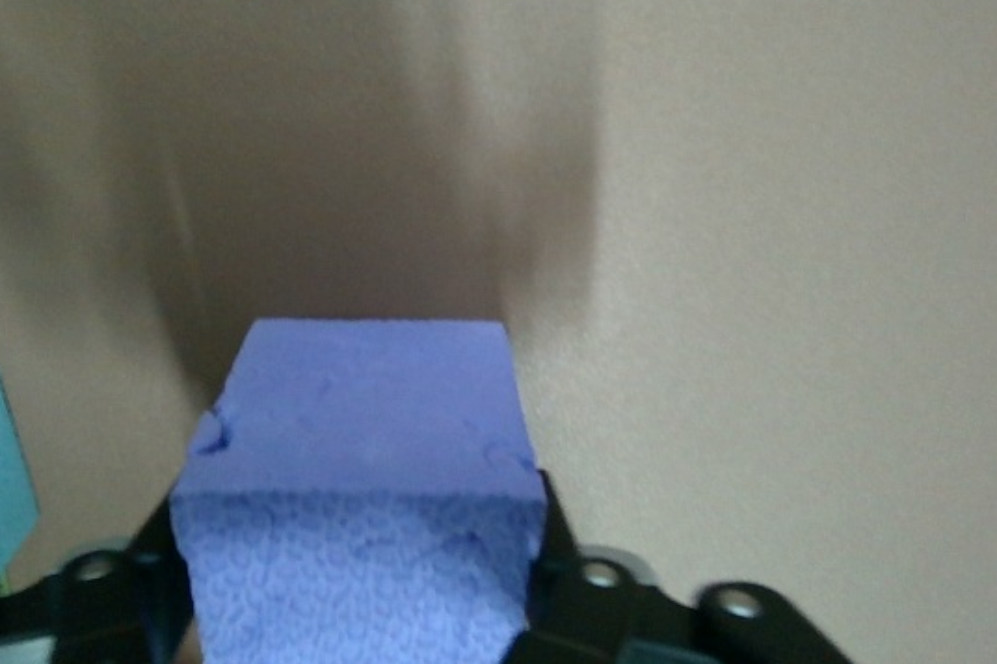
| hand-cam up/down offset from the gripper's centerline to the blue block at column 359, row 503 | 0.03 metres up |
